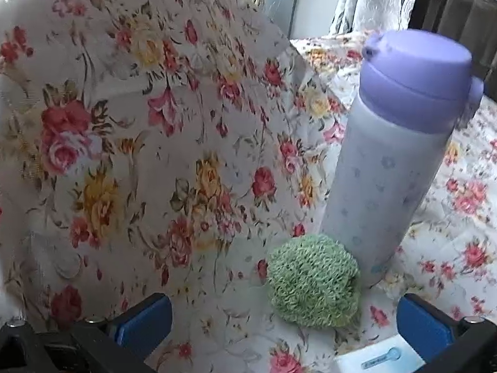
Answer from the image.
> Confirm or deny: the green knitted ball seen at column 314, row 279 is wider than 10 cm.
No.
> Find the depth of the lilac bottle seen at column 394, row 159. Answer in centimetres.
Roughly 18.3 cm from the viewpoint.
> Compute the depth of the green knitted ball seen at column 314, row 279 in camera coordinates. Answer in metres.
Maybe 0.212 m.
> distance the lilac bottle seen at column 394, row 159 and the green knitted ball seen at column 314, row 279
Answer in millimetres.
roughly 84 mm
